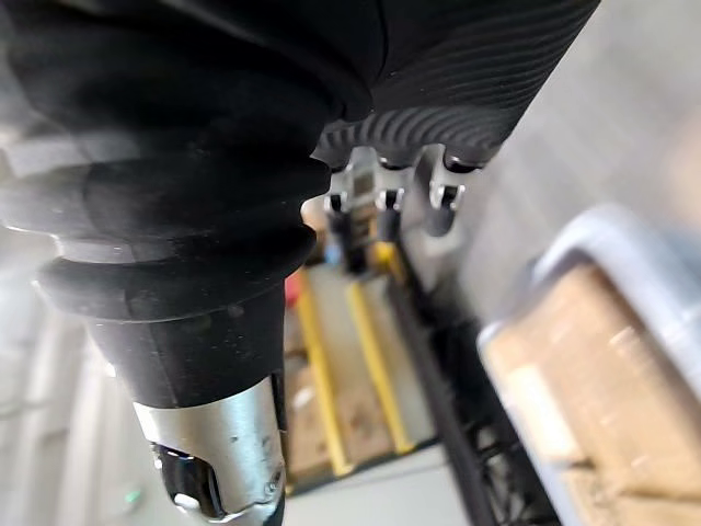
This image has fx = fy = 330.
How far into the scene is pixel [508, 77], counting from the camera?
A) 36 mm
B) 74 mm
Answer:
B
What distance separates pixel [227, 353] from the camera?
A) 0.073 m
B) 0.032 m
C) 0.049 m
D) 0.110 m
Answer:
A
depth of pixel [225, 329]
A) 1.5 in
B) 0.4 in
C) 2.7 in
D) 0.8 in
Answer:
C
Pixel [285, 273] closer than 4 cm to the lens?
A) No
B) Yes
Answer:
A
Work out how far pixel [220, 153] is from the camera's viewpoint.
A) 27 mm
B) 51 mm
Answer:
B
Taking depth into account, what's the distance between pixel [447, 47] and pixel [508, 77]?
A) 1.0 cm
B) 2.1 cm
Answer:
B
